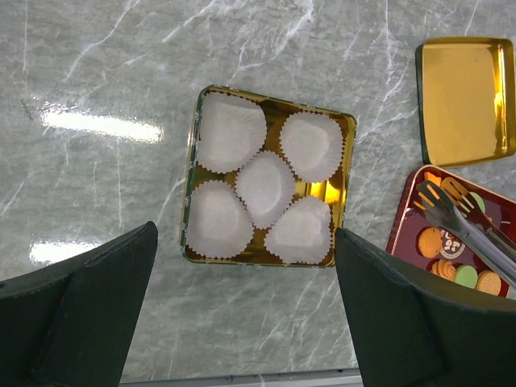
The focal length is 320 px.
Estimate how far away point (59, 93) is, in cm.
30.0
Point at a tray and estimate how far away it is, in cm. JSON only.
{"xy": [409, 223], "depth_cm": 43.5}
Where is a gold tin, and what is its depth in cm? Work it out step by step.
Location: (332, 191)
Edges: (254, 264), (276, 99)
Size in pixels = sqrt((276 - 254)^2 + (264 - 99)^2) = 166 px
Actual size ≈ 17.4 cm
Depth = focal length * actual size / size in pixels = 320 * 17.4 / 166 = 33.5 cm
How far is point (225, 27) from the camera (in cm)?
34.5
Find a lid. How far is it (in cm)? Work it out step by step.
Location: (464, 72)
Edges: (464, 37), (468, 164)
Size in pixels = sqrt((468 - 464)^2 + (164 - 37)^2) = 127 px
Actual size ≈ 18.0 cm
Depth = focal length * actual size / size in pixels = 320 * 18.0 / 127 = 45.4 cm
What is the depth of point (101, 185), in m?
0.317
